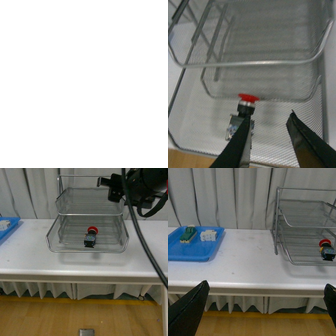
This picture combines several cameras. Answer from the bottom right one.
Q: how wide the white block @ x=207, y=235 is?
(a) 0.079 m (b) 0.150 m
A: (a) 0.079 m
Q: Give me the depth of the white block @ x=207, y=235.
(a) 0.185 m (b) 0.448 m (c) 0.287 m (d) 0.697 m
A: (d) 0.697 m
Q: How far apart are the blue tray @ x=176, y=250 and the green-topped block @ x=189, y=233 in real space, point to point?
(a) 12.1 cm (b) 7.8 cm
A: (a) 12.1 cm
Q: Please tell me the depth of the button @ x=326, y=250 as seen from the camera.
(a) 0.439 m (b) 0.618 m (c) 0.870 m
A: (a) 0.439 m
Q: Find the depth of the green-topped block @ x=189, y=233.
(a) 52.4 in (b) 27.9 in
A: (b) 27.9 in
